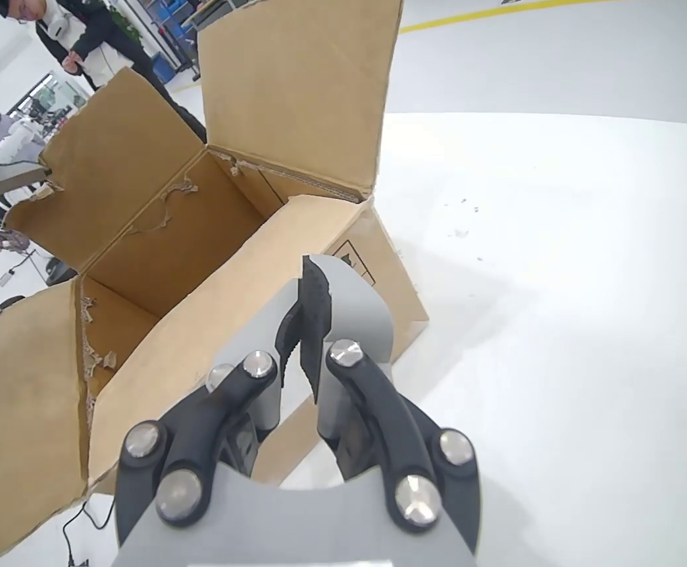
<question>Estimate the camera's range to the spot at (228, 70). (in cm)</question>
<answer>About 27.8 centimetres.</answer>
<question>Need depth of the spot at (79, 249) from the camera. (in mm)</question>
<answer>About 345 millimetres.</answer>
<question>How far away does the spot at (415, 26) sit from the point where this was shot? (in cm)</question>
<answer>About 209.0 centimetres.</answer>
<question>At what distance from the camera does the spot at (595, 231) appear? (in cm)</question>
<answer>About 28.0 centimetres.</answer>
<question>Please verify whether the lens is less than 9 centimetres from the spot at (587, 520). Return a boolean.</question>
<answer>False</answer>
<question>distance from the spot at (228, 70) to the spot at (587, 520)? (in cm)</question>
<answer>About 43.5 centimetres.</answer>
